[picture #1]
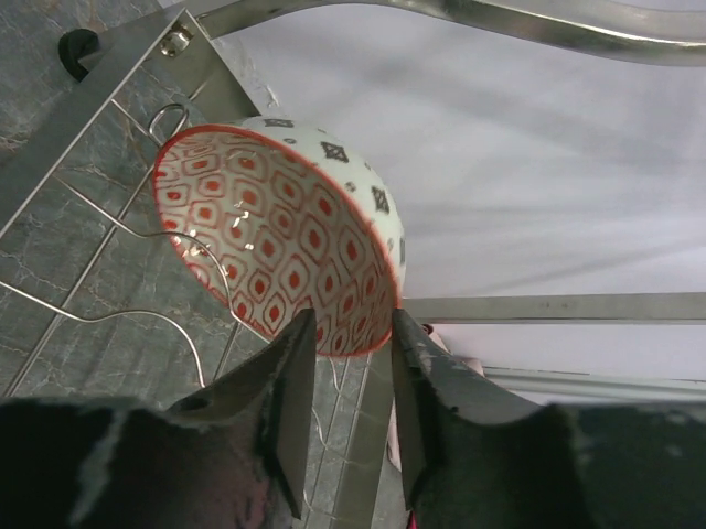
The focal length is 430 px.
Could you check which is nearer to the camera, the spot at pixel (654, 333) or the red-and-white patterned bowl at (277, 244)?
red-and-white patterned bowl at (277, 244)
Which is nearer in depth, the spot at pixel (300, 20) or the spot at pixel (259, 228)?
spot at pixel (259, 228)
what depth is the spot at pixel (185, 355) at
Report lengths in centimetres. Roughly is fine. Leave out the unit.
25
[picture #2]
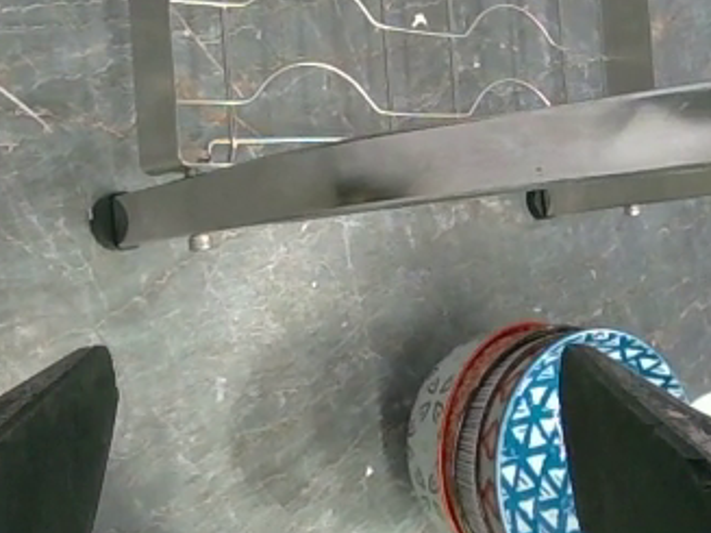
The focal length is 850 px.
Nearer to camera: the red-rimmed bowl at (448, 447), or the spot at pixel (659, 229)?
red-rimmed bowl at (448, 447)
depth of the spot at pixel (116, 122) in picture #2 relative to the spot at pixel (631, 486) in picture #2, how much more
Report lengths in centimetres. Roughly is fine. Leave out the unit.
23
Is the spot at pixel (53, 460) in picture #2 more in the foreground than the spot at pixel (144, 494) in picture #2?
yes
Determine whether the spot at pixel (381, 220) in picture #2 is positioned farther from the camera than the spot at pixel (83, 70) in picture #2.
yes
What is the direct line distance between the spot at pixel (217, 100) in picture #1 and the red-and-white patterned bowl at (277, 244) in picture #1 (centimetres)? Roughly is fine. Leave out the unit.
7
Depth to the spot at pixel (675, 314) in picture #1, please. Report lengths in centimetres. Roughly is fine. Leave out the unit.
28
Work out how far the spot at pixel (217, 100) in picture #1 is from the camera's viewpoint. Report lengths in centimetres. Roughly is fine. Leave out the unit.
19
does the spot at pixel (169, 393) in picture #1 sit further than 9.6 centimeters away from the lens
yes
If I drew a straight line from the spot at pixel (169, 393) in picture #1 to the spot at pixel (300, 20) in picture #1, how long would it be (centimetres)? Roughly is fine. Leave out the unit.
22
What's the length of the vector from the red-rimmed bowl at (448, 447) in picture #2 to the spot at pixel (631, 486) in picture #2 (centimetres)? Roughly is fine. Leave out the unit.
26
